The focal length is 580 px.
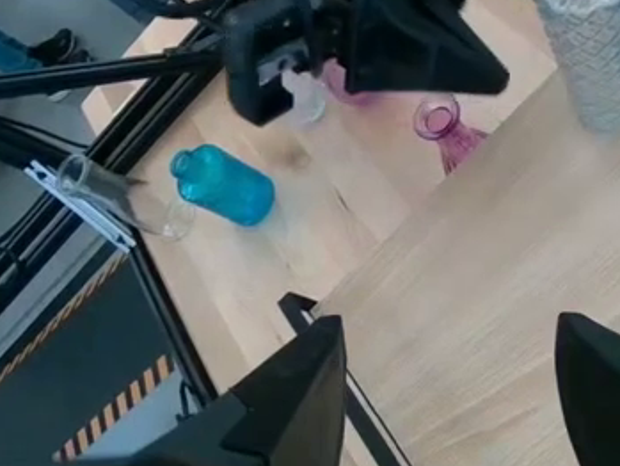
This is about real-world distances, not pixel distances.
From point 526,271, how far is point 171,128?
0.583 m

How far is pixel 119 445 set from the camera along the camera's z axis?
1873 mm

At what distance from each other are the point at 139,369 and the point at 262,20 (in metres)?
1.831

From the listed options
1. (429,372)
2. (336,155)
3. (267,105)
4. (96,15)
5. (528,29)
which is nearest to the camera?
(267,105)

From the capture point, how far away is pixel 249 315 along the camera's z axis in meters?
0.623

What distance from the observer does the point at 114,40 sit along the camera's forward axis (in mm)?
2419

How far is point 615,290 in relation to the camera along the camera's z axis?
11.55 inches

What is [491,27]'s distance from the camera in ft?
1.840

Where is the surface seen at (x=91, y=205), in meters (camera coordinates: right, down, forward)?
(-0.266, -0.034, 0.762)

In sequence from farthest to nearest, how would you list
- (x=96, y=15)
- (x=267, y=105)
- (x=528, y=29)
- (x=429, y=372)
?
(x=96, y=15)
(x=528, y=29)
(x=429, y=372)
(x=267, y=105)

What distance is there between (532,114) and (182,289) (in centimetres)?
47.0

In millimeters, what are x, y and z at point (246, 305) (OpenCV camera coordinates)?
(-66, 77, 631)

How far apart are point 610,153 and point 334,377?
28.9 centimetres

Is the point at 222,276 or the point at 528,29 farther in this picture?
the point at 222,276

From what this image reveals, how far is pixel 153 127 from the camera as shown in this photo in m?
0.800

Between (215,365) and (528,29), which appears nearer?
(528,29)

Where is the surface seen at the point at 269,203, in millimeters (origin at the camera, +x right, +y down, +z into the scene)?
(-42, -32, 648)

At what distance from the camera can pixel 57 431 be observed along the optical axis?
2.060m

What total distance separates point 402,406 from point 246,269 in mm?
331

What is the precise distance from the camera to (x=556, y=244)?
12.55 inches

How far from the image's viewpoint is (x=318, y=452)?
0.085 meters

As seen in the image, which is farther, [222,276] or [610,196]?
[222,276]

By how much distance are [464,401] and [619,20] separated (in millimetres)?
214
